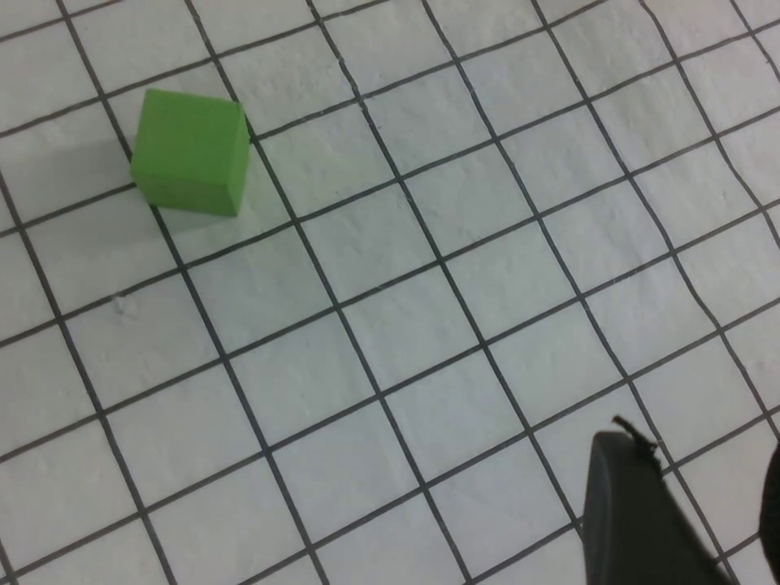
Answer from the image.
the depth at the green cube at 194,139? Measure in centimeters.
~26.7 centimeters
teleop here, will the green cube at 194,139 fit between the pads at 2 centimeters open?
No
